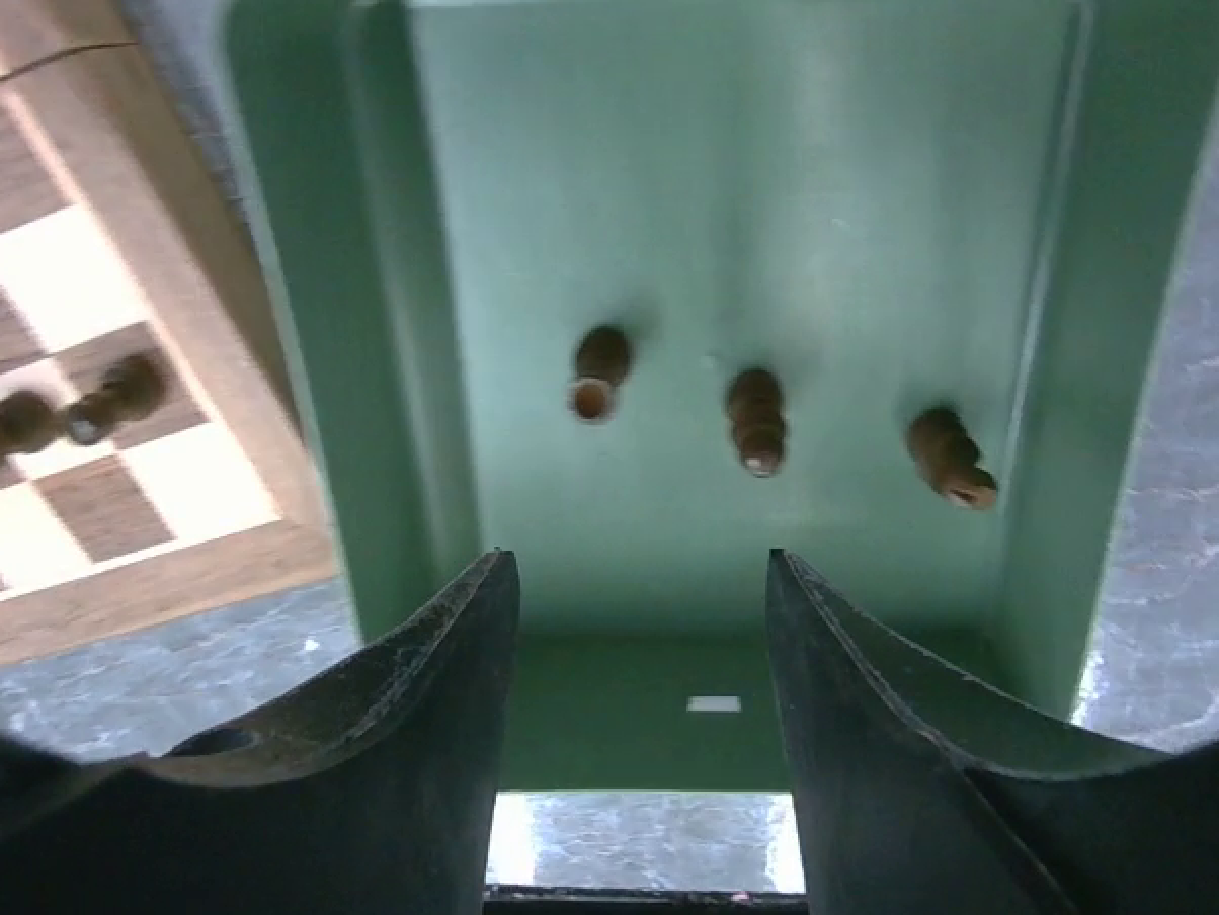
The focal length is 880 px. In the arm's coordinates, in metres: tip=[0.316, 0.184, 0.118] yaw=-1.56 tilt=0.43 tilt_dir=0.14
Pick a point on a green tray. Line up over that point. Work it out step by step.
Green tray: pixel (843, 185)
Spot straight below the gripper: (665, 368)
Gap right in the image ~ 0.045 m
Gap up in the image ~ 0.050 m
Image right, in the arm's axes = (cos(yaw), sin(yaw)) = (cos(-1.56), sin(-1.56)) = (0.011, -1.000)
Image up, in the arm's axes = (-sin(yaw), cos(yaw)) = (1.000, 0.011)
Move = gap right * image right + gap up * image up = 0.045 * (0.011, -1.000) + 0.050 * (1.000, 0.011) = (0.050, -0.044) m
Target = tip + move = (0.316, 0.184) + (0.050, -0.044) = (0.366, 0.140) m
Length of the move = sqrt(0.050**2 + (-0.044)**2) = 0.067 m
Lined up to begin with (within 0.02 m)? 0.067 >= 0.02, so no
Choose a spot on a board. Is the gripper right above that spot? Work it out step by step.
Board: pixel (27, 252)
Spot straight below the gripper: (665, 368)
Gap right in the image ~ -0.156 m
Gap up in the image ~ 0.039 m
Image right, in the arm's axes = (cos(yaw), sin(yaw)) = (cos(-1.56), sin(-1.56)) = (0.011, -1.000)
Image up, in the arm's axes = (-sin(yaw), cos(yaw)) = (1.000, 0.011)
Move = gap right * image right + gap up * image up = -0.156 * (0.011, -1.000) + 0.039 * (1.000, 0.011) = (0.037, 0.156) m
Target = tip + move = (0.316, 0.184) + (0.037, 0.156) = (0.353, 0.340) m
Length of the move = sqrt(0.037**2 + 0.156**2) = 0.160 m
Lined up (within 0.02 m)? 0.160 >= 0.02, so no
